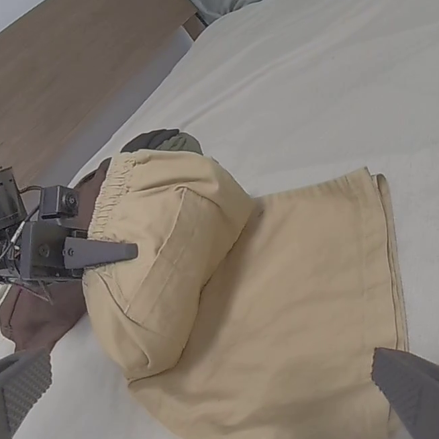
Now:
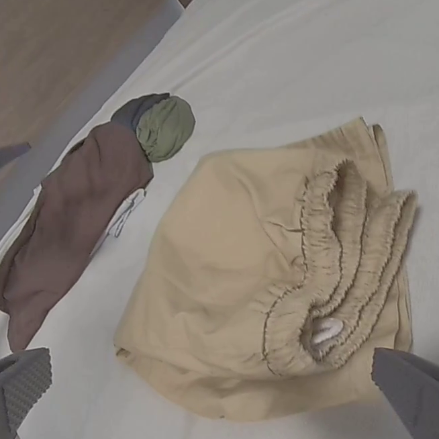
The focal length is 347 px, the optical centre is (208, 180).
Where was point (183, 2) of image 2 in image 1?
[192, 35]
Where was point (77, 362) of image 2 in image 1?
[86, 395]
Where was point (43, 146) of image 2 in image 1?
[51, 174]
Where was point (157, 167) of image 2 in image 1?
hidden
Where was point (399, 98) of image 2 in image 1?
[402, 148]
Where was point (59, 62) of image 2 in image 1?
[70, 91]
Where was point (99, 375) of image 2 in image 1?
[107, 408]
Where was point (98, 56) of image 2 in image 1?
[108, 86]
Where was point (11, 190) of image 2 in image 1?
hidden
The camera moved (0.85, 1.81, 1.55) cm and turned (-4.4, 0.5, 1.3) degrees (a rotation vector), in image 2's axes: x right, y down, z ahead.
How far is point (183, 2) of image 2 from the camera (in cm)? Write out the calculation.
Match in image 1: (192, 35)
Lens distortion: too large to triangulate
Depth ≈ 137.5 cm
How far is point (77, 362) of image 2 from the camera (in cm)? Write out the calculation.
Match in image 1: (86, 395)
Lens distortion: too large to triangulate
Depth ≈ 36.4 cm
